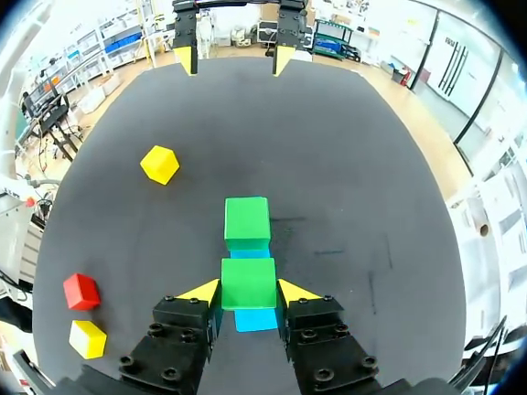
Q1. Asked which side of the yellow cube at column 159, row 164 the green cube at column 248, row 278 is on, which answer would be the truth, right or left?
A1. right

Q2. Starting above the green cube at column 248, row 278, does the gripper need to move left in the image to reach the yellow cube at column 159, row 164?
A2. yes

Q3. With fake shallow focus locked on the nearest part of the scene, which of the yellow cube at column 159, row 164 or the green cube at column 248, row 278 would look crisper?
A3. the green cube

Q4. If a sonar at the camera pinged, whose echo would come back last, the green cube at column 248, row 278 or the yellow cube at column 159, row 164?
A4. the yellow cube

